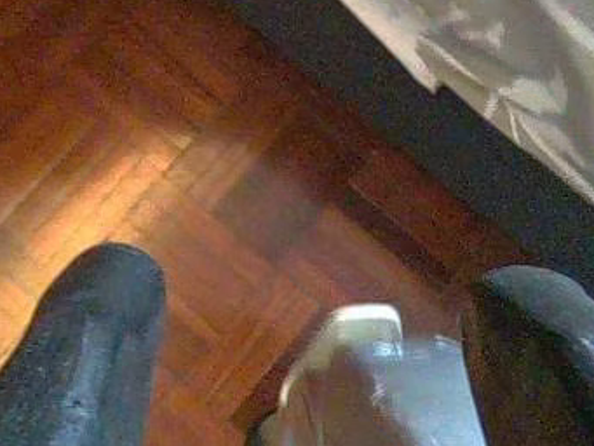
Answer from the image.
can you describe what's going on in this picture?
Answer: the camera is looking down at a reddish-brown wooden floor laid in a pattern, with a bright patch of light on the left. two dark rounded fingers poke in from the bottom, with a pale, shiny object between them. a dark band runs diagonally along the right, with some shiny pale fabric beyond it.
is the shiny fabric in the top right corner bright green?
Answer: no, the fabric up there is a pale beige or silvery colour.
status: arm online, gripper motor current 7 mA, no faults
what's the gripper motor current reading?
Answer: 7 mA
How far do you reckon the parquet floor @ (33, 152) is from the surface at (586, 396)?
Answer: Approx. 59.2 cm
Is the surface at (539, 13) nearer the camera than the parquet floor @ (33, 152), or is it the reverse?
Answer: The surface at (539, 13)
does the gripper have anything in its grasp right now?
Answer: there's a pale, shiny object between the two dark fingers, close to the right one, but it's hard to tell if it's actually gripped.
